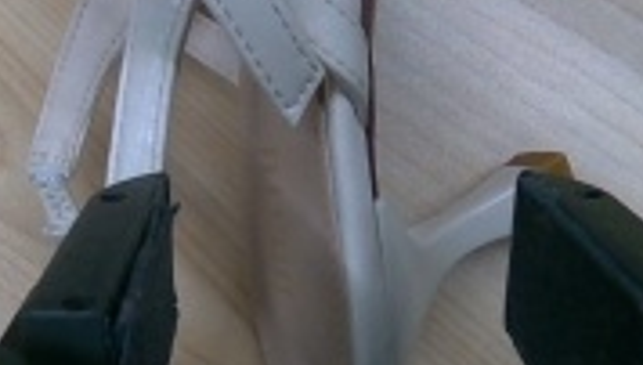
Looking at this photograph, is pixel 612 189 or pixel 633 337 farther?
pixel 612 189

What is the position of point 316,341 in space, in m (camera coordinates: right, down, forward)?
(-0.001, 0.028, 0.139)

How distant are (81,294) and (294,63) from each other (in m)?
0.053

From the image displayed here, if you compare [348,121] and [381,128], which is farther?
[381,128]

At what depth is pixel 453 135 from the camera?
0.181 metres

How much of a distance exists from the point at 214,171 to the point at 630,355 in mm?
113

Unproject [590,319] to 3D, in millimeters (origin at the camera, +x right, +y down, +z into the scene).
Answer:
(28, 14, 84)

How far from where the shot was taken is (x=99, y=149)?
0.171 m

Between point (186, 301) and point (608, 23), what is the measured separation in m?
0.117

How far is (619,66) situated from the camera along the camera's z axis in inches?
7.35

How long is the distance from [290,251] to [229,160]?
4.1cm

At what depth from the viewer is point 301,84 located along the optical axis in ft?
0.380

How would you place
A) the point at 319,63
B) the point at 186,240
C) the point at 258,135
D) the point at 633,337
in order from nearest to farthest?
the point at 633,337
the point at 319,63
the point at 258,135
the point at 186,240

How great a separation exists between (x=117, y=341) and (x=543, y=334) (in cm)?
5.1

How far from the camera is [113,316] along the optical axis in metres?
0.073

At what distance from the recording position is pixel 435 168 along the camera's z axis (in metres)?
0.179

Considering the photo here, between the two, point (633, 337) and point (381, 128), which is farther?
point (381, 128)

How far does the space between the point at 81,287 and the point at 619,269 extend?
0.052 m

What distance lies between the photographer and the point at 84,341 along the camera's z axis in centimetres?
7.0

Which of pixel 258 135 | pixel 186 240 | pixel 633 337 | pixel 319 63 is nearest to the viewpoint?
pixel 633 337

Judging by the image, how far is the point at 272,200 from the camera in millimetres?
143

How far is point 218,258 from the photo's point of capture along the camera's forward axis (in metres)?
0.172

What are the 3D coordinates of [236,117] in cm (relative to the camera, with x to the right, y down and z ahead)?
(-1.9, -1.5, 17.5)
